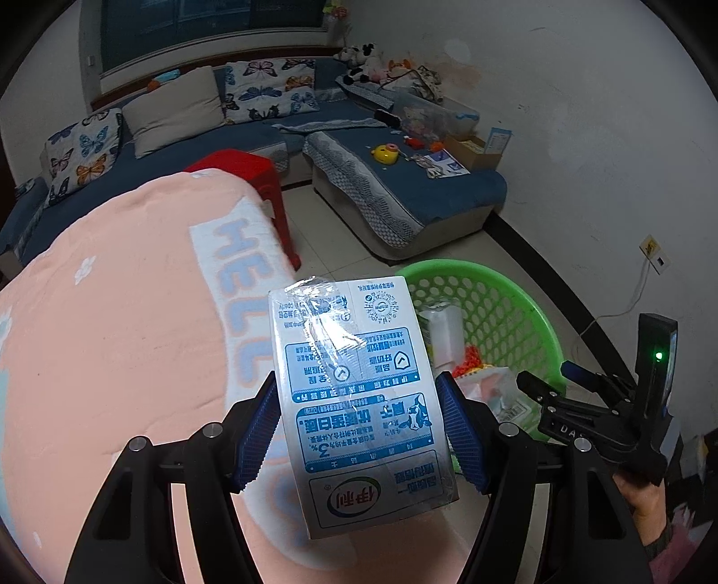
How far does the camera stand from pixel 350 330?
110 millimetres

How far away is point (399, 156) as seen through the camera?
1.100 m

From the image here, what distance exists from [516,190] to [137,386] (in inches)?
62.38

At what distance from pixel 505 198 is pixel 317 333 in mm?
1530

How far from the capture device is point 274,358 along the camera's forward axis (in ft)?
0.328

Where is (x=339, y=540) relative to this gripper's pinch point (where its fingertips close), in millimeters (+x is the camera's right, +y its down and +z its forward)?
(-13, 131, 12)

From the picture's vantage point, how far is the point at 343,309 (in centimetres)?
11.4

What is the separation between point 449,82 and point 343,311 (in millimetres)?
1742

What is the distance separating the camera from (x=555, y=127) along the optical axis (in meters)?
0.828

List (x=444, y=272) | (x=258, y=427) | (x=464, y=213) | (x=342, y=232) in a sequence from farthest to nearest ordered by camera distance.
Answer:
(x=342, y=232)
(x=464, y=213)
(x=444, y=272)
(x=258, y=427)

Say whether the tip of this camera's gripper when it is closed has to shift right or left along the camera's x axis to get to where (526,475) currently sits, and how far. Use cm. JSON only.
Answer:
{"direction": "right", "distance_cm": 4.4}

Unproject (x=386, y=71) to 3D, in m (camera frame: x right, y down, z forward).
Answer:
(0.188, -1.546, 1.334)

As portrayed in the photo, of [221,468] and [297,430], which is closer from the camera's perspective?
[221,468]

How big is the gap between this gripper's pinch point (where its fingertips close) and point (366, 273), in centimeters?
104.5

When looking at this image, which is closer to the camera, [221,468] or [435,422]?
[221,468]

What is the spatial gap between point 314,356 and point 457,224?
1.225 meters

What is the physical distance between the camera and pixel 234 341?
0.219 metres

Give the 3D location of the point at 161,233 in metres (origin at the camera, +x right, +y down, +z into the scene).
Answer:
(-0.247, -0.091, 0.275)

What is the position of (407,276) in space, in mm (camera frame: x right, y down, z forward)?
(59, -34, 327)

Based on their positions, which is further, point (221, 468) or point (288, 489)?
point (288, 489)

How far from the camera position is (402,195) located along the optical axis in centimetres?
94.6

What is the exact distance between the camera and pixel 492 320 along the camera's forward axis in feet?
1.285

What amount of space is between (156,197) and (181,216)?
7.9cm

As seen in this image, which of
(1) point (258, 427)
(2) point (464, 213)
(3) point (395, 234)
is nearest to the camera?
(1) point (258, 427)

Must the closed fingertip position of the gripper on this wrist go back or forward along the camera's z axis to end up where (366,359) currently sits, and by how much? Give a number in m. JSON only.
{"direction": "back", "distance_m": 0.025}

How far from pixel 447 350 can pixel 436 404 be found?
0.285 meters

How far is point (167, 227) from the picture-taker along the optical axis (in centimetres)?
28.1
